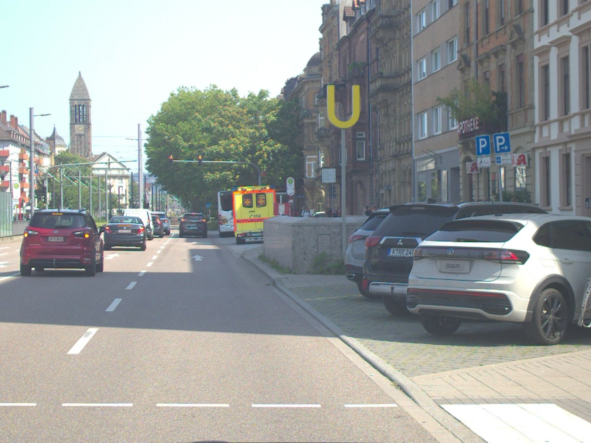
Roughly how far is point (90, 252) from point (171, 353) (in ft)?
53.8

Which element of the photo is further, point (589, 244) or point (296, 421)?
point (589, 244)

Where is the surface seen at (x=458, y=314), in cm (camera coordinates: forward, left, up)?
(1450, -186, -106)

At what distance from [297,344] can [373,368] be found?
7.56 ft

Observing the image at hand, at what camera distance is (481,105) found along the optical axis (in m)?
58.1

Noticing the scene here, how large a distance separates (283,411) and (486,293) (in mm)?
5201

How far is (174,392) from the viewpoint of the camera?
10.4 m

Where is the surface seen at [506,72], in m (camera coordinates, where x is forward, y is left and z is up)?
(55.80, -9.27, 6.53)

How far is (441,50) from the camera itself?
70.7 meters

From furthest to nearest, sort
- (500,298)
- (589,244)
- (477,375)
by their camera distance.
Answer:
(589,244), (500,298), (477,375)

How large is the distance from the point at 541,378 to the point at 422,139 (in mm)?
66249

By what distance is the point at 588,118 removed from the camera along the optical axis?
44008mm

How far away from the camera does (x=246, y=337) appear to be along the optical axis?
49.8 feet

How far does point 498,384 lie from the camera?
10982 mm

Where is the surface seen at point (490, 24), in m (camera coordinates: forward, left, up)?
(58.68, -9.03, 9.06)

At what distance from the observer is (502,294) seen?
13925 millimetres

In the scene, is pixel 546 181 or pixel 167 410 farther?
pixel 546 181

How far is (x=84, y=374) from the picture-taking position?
1147 cm

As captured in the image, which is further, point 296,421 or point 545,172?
point 545,172

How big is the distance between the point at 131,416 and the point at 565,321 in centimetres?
658

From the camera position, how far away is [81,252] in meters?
29.3

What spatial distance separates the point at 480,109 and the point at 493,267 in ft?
146

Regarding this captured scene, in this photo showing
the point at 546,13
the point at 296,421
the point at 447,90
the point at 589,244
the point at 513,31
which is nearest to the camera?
the point at 296,421
